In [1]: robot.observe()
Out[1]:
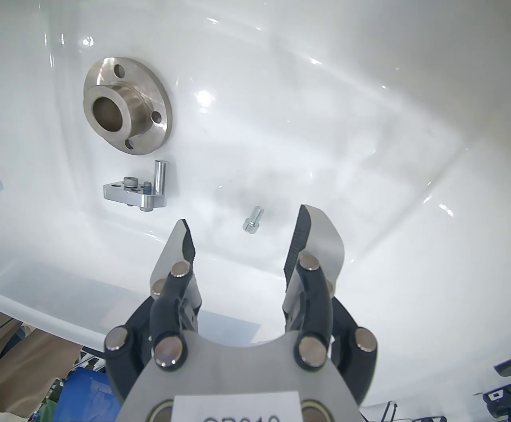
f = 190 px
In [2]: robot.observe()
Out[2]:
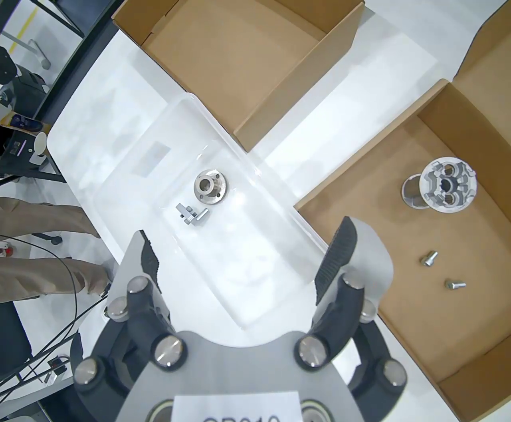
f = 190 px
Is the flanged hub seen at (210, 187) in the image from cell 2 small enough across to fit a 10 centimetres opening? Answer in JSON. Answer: {"result": true}
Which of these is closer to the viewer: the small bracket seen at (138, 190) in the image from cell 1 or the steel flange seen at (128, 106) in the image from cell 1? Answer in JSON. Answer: {"result": "steel flange"}
